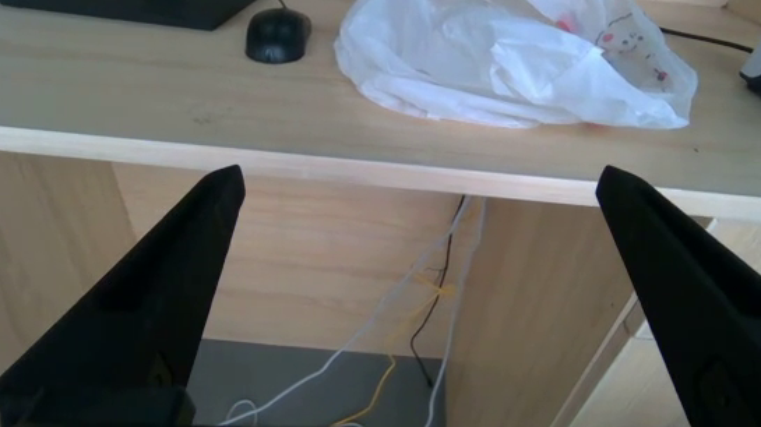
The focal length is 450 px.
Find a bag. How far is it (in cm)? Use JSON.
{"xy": [504, 35], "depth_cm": 24.4}
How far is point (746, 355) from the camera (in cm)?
7.1
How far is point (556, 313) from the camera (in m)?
0.486
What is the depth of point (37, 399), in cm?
6.1
